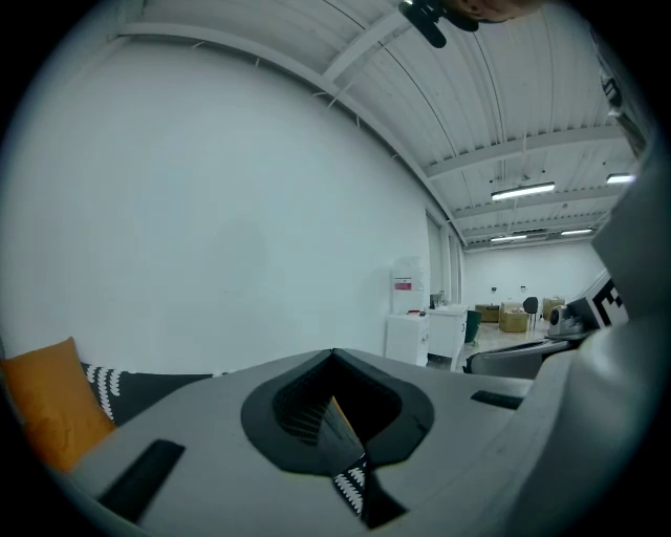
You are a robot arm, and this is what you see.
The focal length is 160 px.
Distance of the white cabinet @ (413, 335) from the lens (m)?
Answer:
1.114 meters
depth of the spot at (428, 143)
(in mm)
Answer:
1562 millimeters
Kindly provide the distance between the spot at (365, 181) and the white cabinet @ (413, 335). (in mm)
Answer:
1358 millimeters
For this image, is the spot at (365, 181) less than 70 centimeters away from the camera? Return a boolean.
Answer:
false
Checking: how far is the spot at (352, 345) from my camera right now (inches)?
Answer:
42.0 inches
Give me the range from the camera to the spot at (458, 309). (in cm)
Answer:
184.5 centimeters
